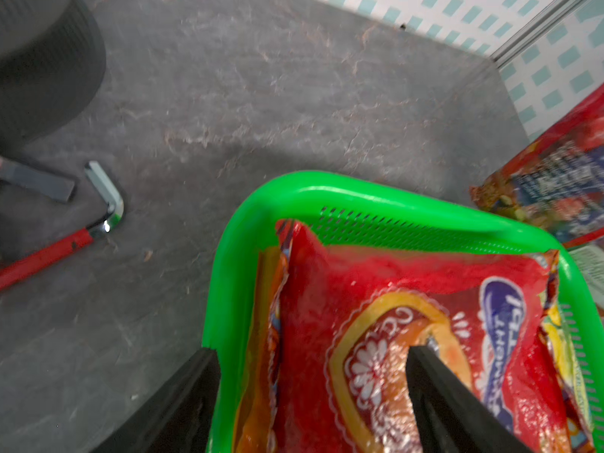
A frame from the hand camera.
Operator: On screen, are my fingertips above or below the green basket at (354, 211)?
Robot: Below.
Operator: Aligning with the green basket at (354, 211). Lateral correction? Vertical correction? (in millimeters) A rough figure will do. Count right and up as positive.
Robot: +34, +9
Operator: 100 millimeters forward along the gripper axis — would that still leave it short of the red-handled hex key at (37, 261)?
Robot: No.
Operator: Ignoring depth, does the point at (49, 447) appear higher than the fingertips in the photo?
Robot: No.
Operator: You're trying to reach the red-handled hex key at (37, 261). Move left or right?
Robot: left
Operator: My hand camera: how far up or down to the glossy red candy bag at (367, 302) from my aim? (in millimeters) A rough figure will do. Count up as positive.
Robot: +3
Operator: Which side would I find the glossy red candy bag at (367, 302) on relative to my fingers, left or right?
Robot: right
